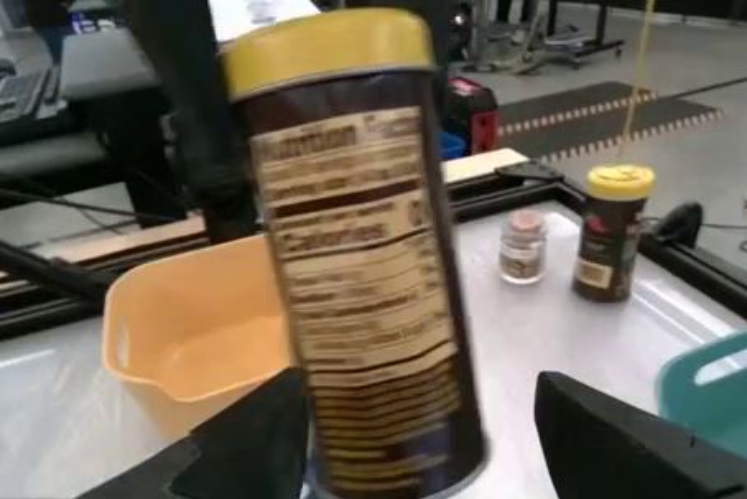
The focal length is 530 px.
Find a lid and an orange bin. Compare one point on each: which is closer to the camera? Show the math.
Lid: at (356, 40), depth ≈ 10.2 cm
Orange bin: at (194, 335), depth ≈ 44.8 cm
Comparison: 10.2 < 44.8
Answer: lid
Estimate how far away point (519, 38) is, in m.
4.341
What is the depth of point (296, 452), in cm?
9.1
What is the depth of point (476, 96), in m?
2.645
